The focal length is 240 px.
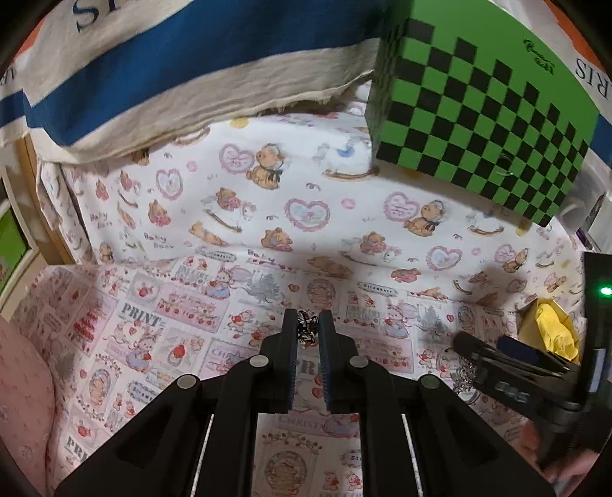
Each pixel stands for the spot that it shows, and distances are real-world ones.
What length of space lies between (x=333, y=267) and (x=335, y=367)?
0.16 m

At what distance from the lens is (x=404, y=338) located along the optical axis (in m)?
0.20

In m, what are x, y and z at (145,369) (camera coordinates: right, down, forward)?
(-0.133, 0.095, 0.145)

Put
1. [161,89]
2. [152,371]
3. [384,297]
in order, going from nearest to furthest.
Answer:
[161,89] < [152,371] < [384,297]

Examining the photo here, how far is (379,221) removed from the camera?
180 millimetres

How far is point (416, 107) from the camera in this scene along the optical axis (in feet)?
0.32

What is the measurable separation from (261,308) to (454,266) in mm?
188

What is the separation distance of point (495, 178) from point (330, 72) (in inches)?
5.72

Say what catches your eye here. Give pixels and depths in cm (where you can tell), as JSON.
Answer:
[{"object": "pink cushion", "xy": [23, 390]}, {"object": "bear-print cloth", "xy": [306, 207], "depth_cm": 18.3}]

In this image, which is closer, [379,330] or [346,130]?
[346,130]

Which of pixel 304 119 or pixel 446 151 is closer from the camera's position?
pixel 446 151

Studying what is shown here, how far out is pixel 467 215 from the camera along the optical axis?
15.8 cm

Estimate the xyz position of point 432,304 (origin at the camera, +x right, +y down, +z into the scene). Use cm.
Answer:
(14.0, 5.4, 22.7)

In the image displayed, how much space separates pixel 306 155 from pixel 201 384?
150 mm

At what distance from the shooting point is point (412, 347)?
0.626ft

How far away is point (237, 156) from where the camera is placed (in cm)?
16.3

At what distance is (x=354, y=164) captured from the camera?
0.15 meters

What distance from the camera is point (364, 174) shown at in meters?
0.16
